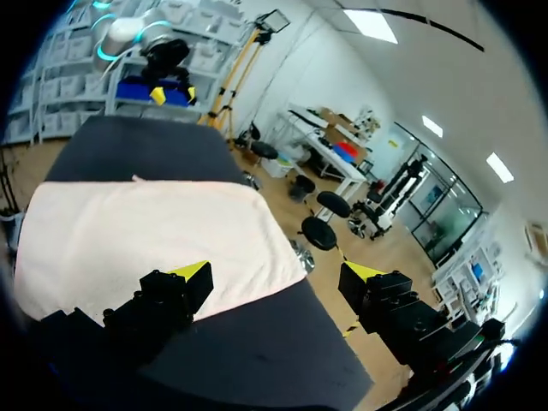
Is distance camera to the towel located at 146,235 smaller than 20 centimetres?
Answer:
No.
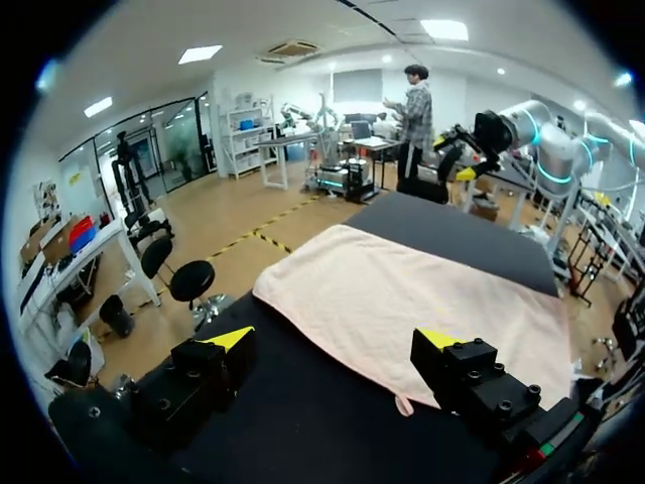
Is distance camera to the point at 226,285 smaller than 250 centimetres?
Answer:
Yes.
